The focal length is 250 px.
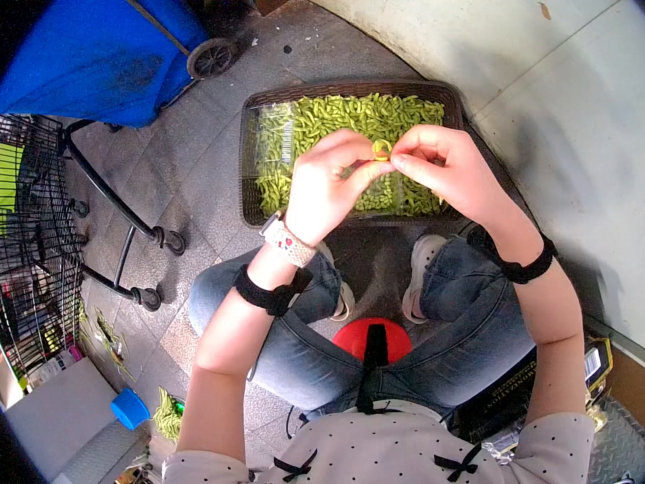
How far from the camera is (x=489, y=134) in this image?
23.02 inches

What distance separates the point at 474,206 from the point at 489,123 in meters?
0.60

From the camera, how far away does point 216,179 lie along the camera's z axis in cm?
78.7

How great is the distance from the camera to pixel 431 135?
18.2 cm

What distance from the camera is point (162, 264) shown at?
2.892 feet

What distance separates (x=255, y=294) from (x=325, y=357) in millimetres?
221

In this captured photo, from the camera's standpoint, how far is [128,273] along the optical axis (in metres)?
0.96

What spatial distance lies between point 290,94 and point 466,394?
33.33 inches

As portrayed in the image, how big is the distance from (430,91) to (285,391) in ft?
2.74

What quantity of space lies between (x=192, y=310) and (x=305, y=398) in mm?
258

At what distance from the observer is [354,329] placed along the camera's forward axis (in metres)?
0.76

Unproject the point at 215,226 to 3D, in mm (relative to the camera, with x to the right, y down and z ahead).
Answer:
(-370, -54, 802)

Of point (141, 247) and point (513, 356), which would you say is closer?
point (513, 356)

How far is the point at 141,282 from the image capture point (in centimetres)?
93.4

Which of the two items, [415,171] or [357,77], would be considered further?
[357,77]

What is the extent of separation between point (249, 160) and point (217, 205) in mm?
219

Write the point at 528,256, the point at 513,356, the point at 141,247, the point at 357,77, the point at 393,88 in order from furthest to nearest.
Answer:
1. the point at 141,247
2. the point at 357,77
3. the point at 393,88
4. the point at 513,356
5. the point at 528,256

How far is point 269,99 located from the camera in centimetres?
64.6

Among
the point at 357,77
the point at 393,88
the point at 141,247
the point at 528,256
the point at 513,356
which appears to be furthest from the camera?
the point at 141,247

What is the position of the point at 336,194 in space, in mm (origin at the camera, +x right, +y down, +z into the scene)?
(11, -39, 202)

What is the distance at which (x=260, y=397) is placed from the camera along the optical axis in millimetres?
868

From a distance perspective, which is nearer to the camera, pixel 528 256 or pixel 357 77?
pixel 528 256

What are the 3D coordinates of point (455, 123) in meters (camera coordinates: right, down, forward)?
(0.396, -0.367, 0.611)
